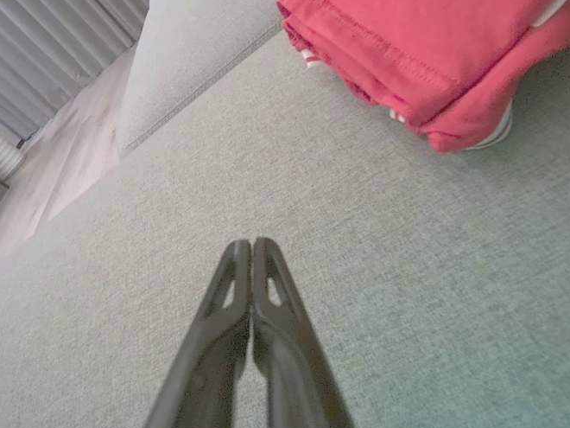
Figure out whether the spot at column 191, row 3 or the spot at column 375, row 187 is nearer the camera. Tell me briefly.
The spot at column 375, row 187 is closer.
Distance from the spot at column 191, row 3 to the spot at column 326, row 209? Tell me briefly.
I'd say 79 cm.
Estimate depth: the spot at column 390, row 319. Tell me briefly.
The depth is 16 cm.
